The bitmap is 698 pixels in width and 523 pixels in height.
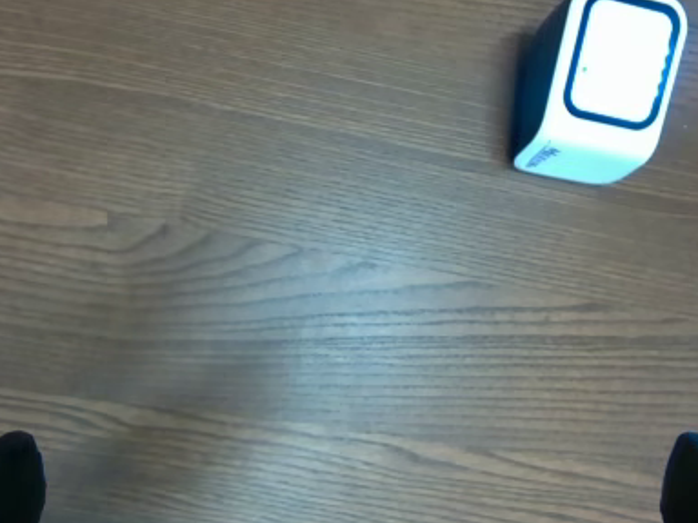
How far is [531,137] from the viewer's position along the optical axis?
1.371 ft

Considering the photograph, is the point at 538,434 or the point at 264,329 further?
the point at 538,434

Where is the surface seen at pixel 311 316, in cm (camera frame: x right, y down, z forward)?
(-2.6, 3.9, 41.3)

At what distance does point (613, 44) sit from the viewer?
396 mm

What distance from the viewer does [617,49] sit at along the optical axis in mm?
397

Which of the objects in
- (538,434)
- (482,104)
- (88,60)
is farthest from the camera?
(482,104)

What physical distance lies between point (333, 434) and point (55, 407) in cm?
18.1

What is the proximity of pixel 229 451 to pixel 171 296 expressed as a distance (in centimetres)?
11.0

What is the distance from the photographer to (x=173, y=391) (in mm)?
388

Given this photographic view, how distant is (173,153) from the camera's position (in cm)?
41.0

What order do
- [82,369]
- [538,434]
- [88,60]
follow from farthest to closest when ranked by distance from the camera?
[538,434] > [88,60] > [82,369]

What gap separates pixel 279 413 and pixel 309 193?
0.508 ft

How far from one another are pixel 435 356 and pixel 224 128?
0.223 m

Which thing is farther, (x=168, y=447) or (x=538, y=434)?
(x=538, y=434)

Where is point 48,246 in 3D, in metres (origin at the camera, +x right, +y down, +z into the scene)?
(-0.198, -0.010, 0.385)

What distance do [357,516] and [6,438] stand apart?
34.9 cm

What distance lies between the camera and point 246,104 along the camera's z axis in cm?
42.5

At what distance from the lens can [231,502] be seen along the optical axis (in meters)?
0.386

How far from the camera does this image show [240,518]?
0.386m

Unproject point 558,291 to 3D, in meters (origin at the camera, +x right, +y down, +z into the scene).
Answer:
(0.161, 0.023, 0.454)

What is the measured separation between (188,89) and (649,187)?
37.2cm

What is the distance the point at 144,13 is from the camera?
0.419 m

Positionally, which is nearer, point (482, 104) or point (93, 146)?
point (93, 146)
